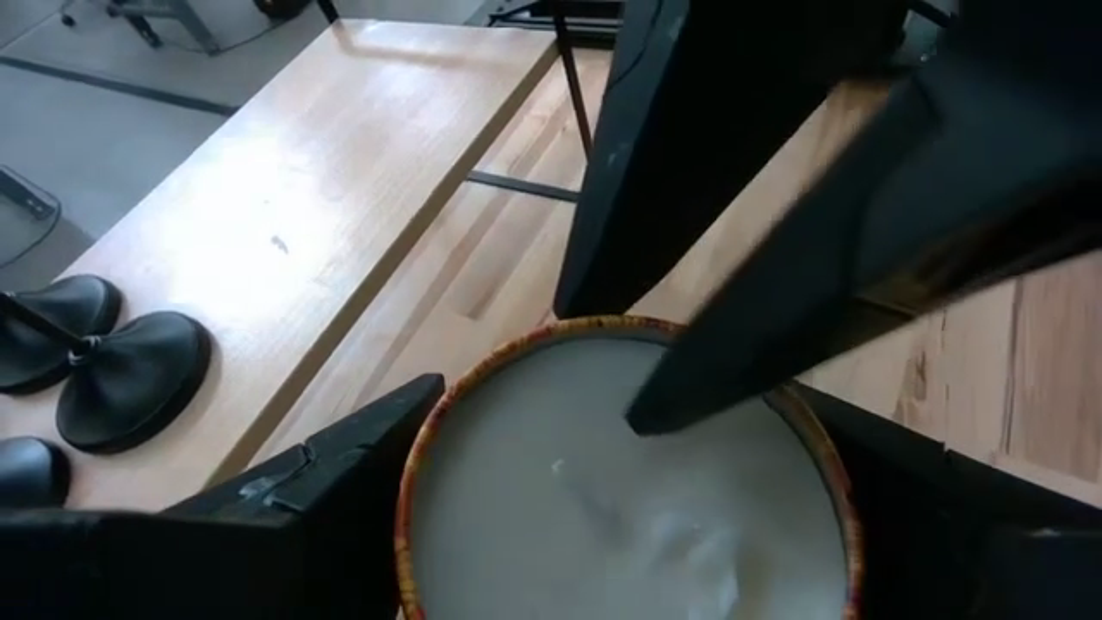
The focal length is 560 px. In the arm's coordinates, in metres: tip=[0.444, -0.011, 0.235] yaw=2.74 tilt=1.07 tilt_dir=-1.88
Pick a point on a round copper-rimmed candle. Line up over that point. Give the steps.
Round copper-rimmed candle: pixel (622, 491)
Spot straight below the gripper: (606, 412)
Offset right in the picture ≈ 0.003 m
Offset up in the picture ≈ -0.026 m
Picture right, in the arm's axes = (cos(yaw), sin(yaw)) = (cos(2.74), sin(2.74)) = (-0.920, 0.391)
Picture up, in the arm's axes = (-sin(yaw), cos(yaw)) = (-0.391, -0.920)
Move = offset right * picture right + offset up * picture up = 0.003 * (-0.920, 0.391) + (-0.026) * (-0.391, -0.920) = (0.007, 0.025) m
Target = tip + move = (0.444, -0.011) + (0.007, 0.025) = (0.451, 0.014) m
Distance to move = sqrt(0.007^2 + 0.025^2) = 0.026 m
Lined up already (within 0.02 m)? 0.026 >= 0.02, so no
